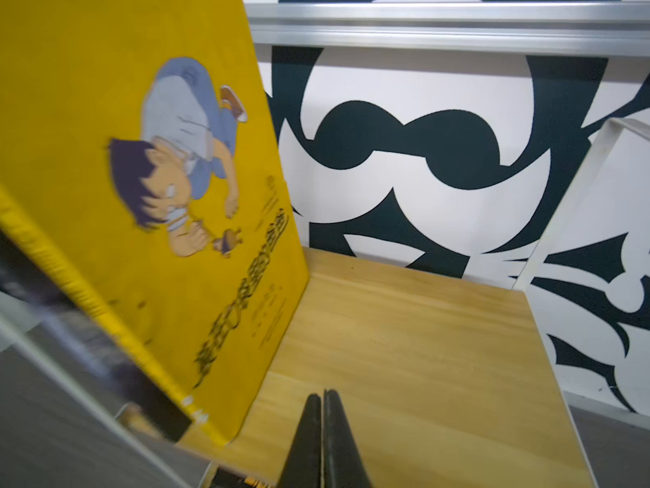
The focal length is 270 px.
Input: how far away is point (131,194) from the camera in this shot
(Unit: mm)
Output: approx. 112mm
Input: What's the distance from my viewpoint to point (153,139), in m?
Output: approx. 0.120m
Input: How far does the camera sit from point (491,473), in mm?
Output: approx. 160mm
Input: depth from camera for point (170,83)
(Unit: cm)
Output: approx. 12.5cm
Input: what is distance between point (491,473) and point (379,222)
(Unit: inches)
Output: approx. 10.8in
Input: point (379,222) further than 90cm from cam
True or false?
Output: false
